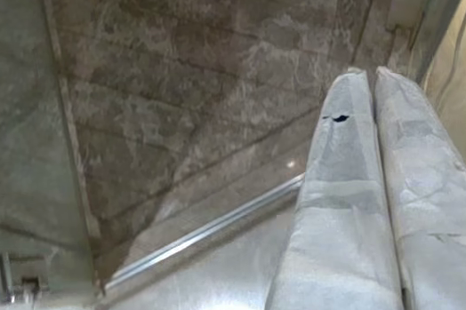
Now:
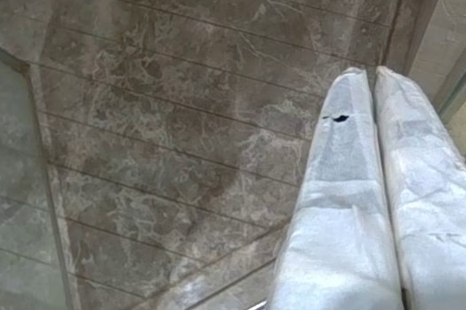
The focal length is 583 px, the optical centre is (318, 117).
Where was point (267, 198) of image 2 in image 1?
[266, 103]
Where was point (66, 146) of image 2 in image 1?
[75, 57]
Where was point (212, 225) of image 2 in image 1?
[214, 128]
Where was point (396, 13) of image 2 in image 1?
out of view
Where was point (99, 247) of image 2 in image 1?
[106, 149]
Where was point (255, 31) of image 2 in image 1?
out of view
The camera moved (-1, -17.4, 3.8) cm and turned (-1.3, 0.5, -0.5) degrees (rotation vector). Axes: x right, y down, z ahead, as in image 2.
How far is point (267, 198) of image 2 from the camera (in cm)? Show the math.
Match in image 1: (266, 103)
Lens distortion: small
Without the rotation = (266, 103) rotated by (1.3, -0.5, 0.5) degrees = (261, 89)
Disparity in y = 89 - 198 = -109 px
Pixels from centre = 89 - 117 = -28 px
Depth = (focal length * move down - pixels from centre * move ahead) / disparity = (583 * (-17.4) - (-28) * 3.8) / (-109) = (-10144.2 - (-106.4)) / (-109) = -10037.8 / (-109) = 92.1 cm
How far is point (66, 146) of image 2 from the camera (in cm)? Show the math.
Match in image 1: (75, 57)
Lens distortion: small
Without the rotation = (75, 57) rotated by (1.3, -0.5, 0.5) degrees = (69, 41)
Disparity in y = 41 - 146 = -105 px
Pixels from centre = 41 - 117 = -76 px
Depth = (focal length * move down - pixels from centre * move ahead) / disparity = (583 * (-17.4) - (-76) * 3.8) / (-105) = (-10144.2 - (-288.8)) / (-105) = -9855.4 / (-105) = 93.9 cm
